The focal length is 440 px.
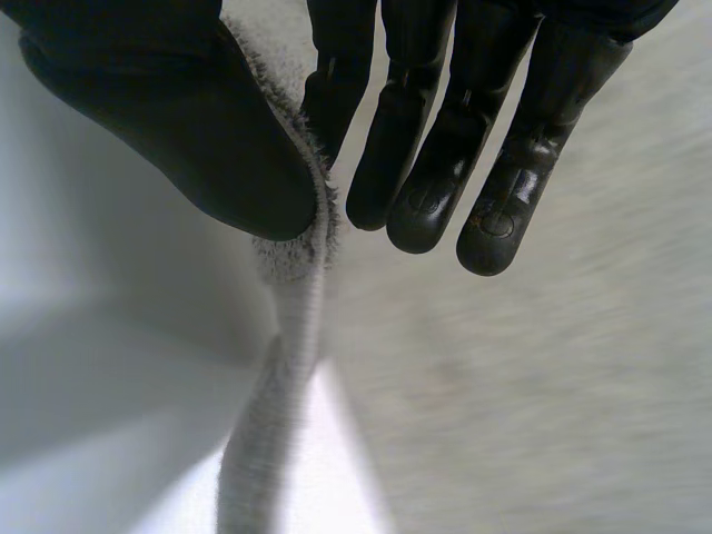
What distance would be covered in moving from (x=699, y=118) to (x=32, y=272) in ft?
2.152

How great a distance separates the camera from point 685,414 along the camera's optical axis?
0.491m

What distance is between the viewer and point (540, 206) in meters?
0.541

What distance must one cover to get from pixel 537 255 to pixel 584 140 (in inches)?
5.88

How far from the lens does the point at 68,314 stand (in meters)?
0.272

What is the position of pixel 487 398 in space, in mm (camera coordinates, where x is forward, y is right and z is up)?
(553, 172, -171)

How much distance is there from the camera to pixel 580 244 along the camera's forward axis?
0.527m

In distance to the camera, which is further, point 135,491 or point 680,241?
point 680,241

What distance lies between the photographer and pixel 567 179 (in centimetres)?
53.3

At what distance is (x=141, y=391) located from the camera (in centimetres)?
29.9

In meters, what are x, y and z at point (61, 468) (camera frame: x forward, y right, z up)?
(0.236, -0.158, -0.112)

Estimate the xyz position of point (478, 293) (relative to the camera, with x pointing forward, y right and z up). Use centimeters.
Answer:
(55.9, 16.2, -3.8)

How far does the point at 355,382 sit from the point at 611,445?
31.8cm

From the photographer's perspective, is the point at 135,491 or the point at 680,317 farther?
the point at 680,317

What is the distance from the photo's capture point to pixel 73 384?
0.850 ft

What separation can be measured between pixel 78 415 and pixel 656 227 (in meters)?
0.587

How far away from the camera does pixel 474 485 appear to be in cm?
55.4

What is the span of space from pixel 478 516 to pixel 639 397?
0.244 metres

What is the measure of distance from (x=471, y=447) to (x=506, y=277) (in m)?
0.222

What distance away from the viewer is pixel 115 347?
29.3cm
